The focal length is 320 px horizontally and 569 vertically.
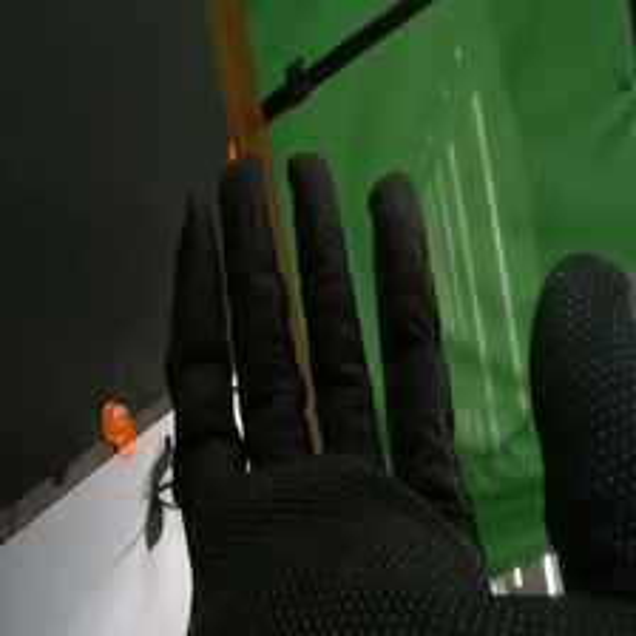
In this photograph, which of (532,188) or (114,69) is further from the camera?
(532,188)

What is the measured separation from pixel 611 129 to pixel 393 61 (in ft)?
2.533

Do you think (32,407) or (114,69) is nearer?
(32,407)

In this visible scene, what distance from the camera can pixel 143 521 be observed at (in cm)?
18.8

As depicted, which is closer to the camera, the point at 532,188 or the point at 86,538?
the point at 86,538

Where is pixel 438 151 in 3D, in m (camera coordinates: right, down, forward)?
(0.465, -0.364, 1.263)

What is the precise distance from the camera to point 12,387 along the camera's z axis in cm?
13.8

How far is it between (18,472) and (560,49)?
1.524 m

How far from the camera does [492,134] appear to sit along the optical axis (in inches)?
47.72

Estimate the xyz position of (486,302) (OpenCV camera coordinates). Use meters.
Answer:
(0.649, -0.029, 1.250)

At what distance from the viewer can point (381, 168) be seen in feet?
4.305

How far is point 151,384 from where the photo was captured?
20.9 cm

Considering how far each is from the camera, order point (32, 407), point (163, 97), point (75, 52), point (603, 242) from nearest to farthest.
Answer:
point (32, 407) → point (75, 52) → point (163, 97) → point (603, 242)

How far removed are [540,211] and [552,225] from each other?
4.9cm

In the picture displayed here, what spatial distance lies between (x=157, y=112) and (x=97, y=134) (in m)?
0.067

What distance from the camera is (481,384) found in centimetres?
126.5

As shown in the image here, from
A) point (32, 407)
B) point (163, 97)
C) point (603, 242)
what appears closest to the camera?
point (32, 407)

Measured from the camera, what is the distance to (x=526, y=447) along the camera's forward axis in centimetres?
122.5

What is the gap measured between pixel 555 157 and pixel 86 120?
4.639 feet

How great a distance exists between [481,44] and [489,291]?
53.3 cm

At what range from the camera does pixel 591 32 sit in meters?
1.113

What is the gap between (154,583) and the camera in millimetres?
188

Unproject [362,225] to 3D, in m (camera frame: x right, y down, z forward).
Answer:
(0.169, -0.209, 1.328)
